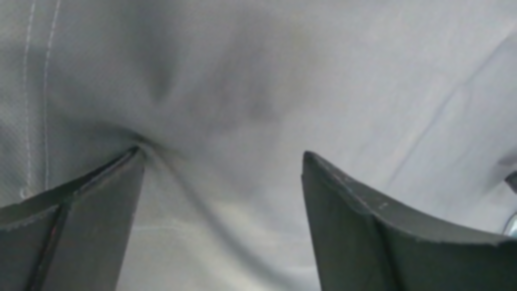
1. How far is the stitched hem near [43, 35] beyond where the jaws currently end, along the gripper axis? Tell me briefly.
Still 9 mm.
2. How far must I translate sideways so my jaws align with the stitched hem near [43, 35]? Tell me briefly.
That's 57 mm to the left.
